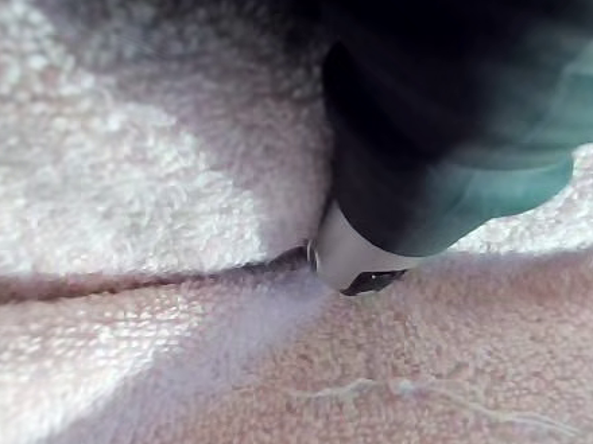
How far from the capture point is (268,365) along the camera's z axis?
0.334 ft

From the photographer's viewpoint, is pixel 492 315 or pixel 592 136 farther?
pixel 492 315

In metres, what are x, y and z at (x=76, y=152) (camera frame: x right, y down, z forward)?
(-0.044, -0.014, 0.089)

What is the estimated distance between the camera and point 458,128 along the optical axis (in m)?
0.06

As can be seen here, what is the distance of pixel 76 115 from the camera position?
0.281 feet

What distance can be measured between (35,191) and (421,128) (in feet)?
0.26

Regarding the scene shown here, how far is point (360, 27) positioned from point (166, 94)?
0.04 m

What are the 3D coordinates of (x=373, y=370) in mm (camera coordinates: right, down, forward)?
(19, 37, 101)

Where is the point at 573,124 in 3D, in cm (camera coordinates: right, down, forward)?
(4.4, -1.6, 5.9)

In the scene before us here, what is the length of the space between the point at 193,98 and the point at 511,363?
0.10m

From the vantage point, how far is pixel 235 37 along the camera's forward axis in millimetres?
80

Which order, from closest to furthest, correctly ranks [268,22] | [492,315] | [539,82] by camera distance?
[539,82]
[268,22]
[492,315]

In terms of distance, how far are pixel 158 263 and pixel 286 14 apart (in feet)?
0.19

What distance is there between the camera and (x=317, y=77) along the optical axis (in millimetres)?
81

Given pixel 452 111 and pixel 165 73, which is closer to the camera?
pixel 452 111

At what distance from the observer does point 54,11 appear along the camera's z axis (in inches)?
2.95

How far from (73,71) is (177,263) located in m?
0.04

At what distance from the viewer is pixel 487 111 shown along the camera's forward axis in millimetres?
59

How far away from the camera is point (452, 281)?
0.11 metres

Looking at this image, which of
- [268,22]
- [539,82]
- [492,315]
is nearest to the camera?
[539,82]

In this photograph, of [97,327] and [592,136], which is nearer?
[592,136]

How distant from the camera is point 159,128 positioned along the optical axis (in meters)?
0.09

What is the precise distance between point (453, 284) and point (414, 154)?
0.05 meters
